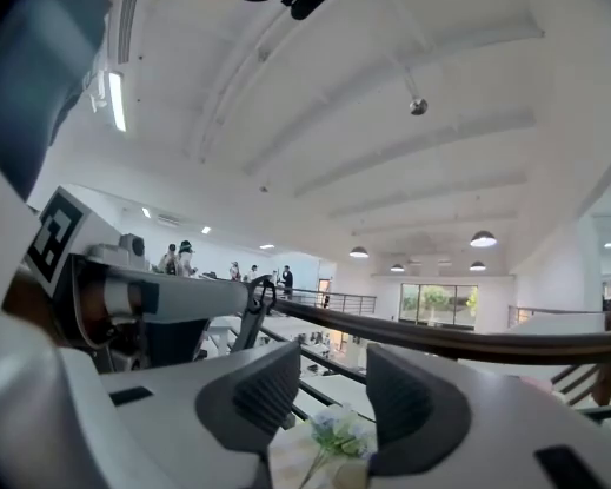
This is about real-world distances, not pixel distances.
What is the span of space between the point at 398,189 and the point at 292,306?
427.6cm

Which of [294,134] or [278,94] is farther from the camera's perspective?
[294,134]

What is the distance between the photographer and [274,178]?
457.6 cm

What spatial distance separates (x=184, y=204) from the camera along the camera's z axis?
360.4cm

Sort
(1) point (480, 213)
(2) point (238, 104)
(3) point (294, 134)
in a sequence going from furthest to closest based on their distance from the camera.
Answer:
(1) point (480, 213)
(3) point (294, 134)
(2) point (238, 104)

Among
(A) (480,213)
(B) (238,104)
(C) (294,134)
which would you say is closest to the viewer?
(B) (238,104)

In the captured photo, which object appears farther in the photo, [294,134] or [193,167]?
[193,167]

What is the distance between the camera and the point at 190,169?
359.0 centimetres

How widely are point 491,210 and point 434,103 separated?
3621 millimetres

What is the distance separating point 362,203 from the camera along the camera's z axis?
4.997 metres

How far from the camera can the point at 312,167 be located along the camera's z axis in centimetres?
400.9

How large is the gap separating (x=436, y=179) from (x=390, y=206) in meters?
1.497

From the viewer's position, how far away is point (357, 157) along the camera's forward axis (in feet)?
11.258

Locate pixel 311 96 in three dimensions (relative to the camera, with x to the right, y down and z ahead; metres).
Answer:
(0.018, -2.222, 2.251)

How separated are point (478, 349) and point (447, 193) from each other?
4.577 m

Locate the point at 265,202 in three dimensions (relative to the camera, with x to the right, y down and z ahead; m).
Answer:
(-1.110, -1.164, 4.852)

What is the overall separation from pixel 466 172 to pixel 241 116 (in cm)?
452.7

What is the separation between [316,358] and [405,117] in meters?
3.356

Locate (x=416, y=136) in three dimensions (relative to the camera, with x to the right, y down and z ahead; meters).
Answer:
(1.875, -1.963, 2.499)

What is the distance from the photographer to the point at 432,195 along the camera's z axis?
11.948 feet

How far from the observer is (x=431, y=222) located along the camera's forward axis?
4.603 m

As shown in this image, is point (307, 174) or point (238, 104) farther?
point (307, 174)

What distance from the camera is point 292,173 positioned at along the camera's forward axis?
14.157 feet
